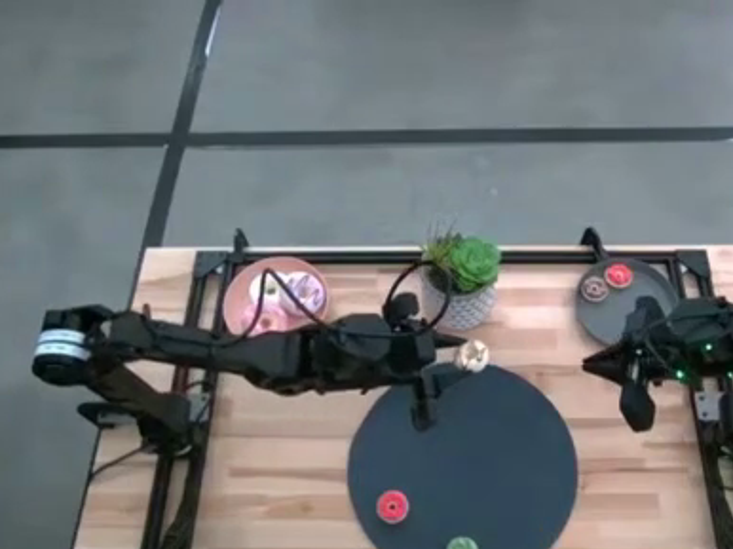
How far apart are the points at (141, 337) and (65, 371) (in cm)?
9.0
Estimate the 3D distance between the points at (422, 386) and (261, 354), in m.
0.211
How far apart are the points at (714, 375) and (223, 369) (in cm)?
60.1
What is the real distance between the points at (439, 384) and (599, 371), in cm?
22.5
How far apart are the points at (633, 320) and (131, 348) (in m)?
0.591
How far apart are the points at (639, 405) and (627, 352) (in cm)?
10.4
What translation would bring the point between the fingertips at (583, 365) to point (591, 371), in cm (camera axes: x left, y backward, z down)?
-0.8, 1.2, 0.8
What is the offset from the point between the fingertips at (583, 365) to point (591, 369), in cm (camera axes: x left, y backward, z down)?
-0.7, 1.7, 0.5
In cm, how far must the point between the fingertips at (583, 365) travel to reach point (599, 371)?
2.9
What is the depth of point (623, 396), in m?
0.755
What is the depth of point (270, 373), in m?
0.724
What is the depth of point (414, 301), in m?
0.825
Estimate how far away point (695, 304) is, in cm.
69.3
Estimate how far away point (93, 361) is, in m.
0.666
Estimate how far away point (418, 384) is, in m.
0.815
